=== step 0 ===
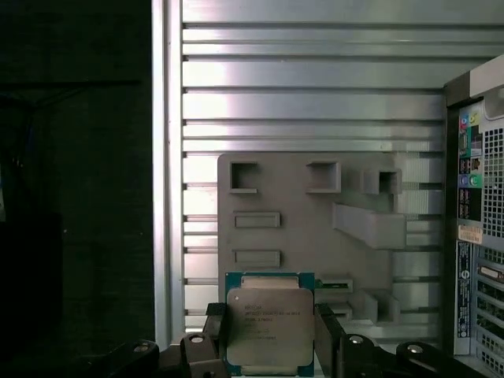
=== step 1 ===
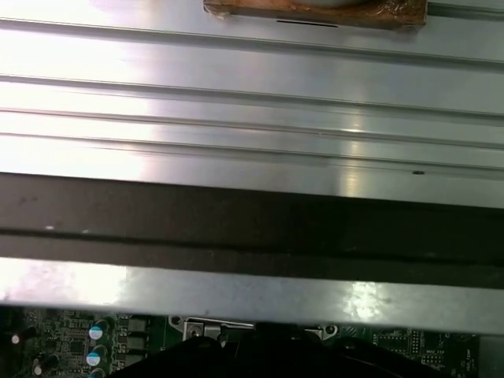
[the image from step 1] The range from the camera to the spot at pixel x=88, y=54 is 8.6 inches.
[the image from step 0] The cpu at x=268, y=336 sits 5.9 inches from the camera.
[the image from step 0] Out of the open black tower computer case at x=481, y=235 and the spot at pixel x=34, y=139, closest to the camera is the open black tower computer case at x=481, y=235.
